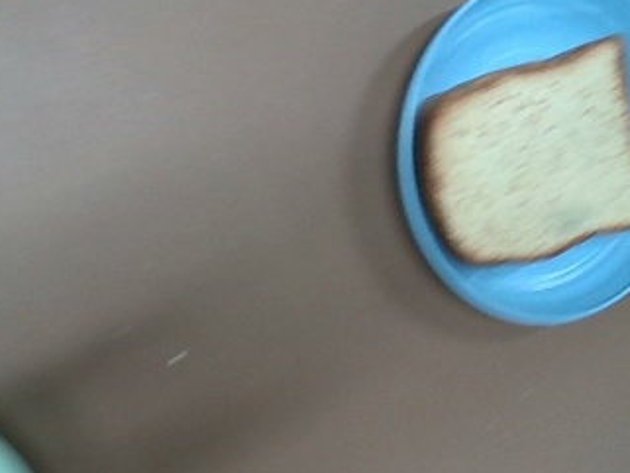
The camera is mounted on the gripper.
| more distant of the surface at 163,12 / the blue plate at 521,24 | blue plate at 521,24 |
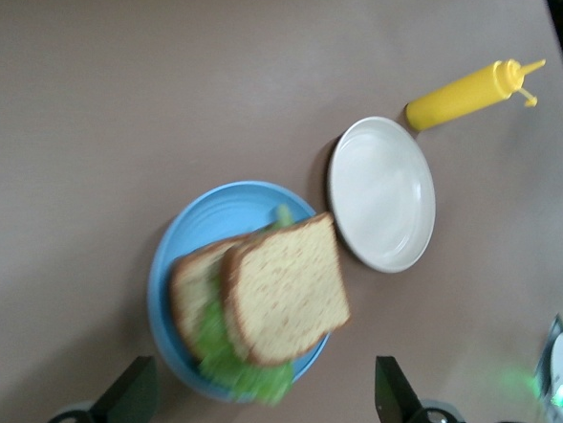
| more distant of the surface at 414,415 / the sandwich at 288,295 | sandwich at 288,295 |
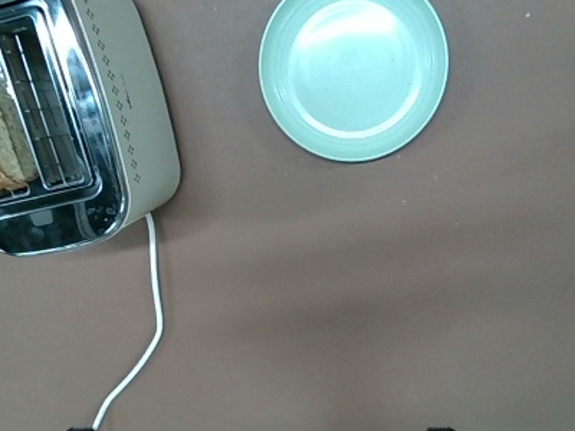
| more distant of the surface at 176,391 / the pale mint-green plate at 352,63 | surface at 176,391 |
